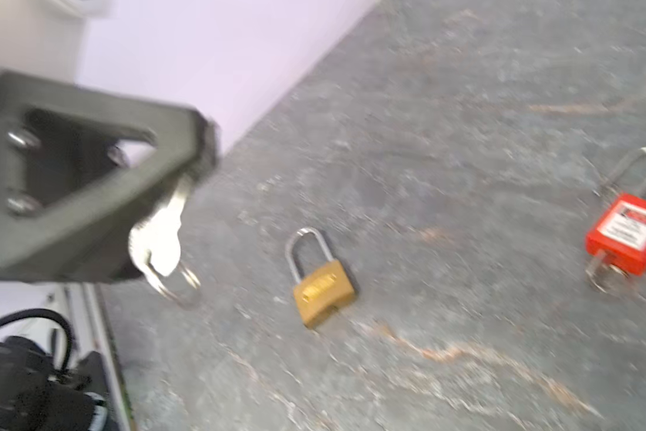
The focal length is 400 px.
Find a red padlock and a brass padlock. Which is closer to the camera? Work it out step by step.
Red padlock: pixel (638, 224), depth: about 27.6 cm
Brass padlock: pixel (325, 291), depth: about 37.9 cm
Comparison: 27.6 < 37.9
Closer to the camera: red padlock
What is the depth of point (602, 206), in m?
0.318
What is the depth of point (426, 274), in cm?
35.8
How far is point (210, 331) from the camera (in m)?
0.445
